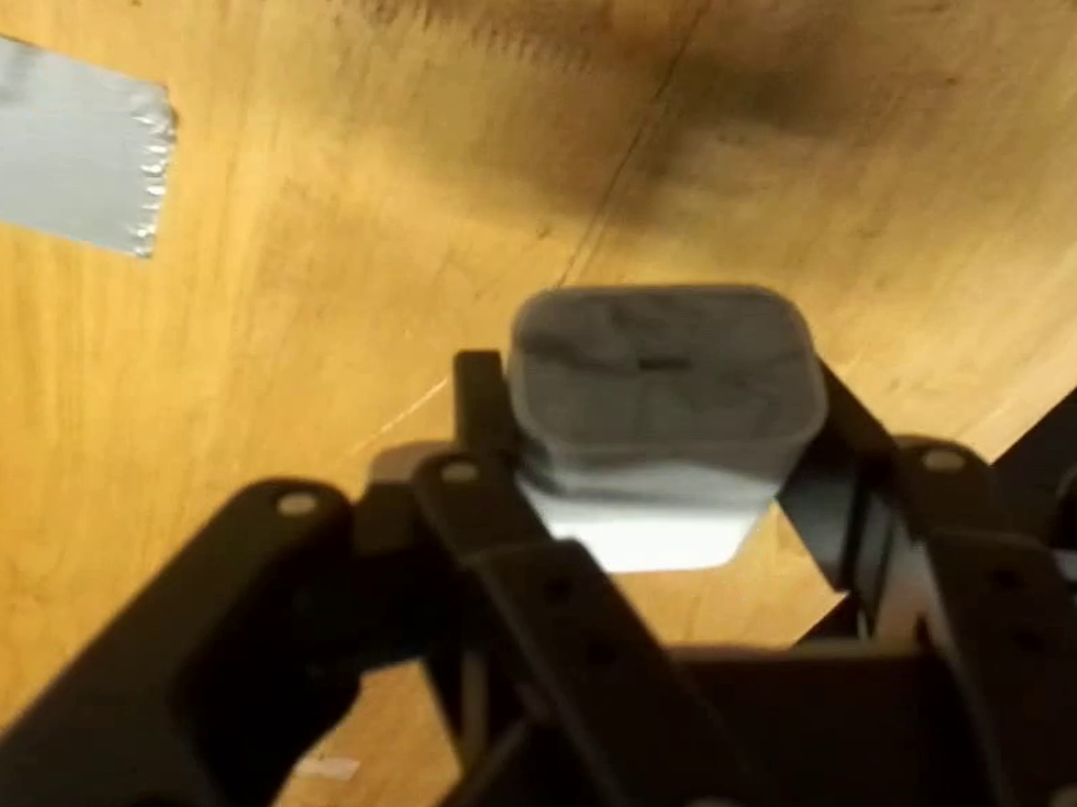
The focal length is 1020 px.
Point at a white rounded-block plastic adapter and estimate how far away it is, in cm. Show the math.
Location: (666, 378)
Opposite edges: (522, 432), (822, 424)
Size in the image = √((822 − 522)² + (432 − 424)²) = 300 px
True size ≈ 4.2 cm
Distance from the camera = focal length × true size / size in the image = 1020 × 4.2 / 300 = 14.3 cm
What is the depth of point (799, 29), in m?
0.200
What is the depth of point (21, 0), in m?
0.193
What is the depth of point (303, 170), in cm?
22.2
